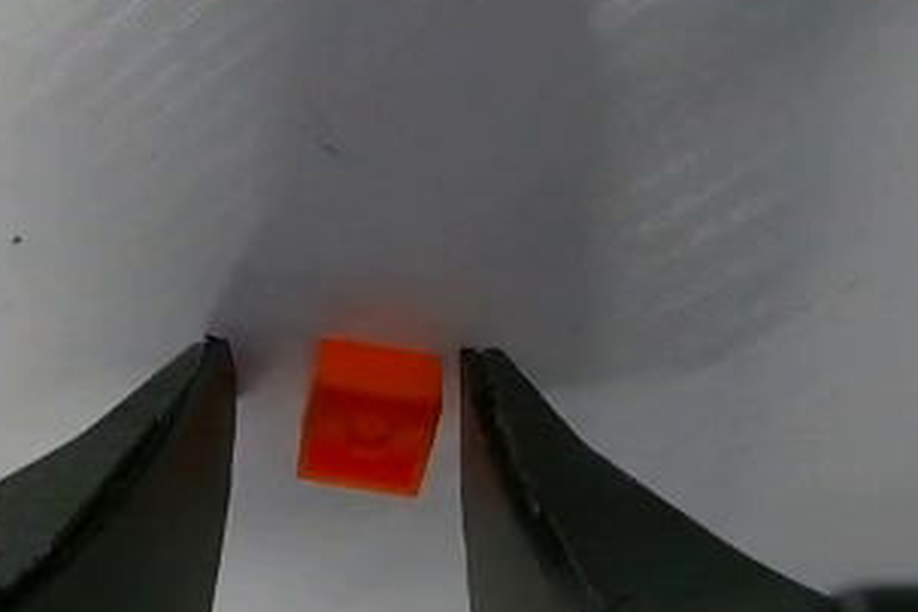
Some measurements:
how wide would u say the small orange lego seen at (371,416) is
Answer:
roughly 0.016m
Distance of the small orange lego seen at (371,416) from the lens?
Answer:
roughly 0.147m
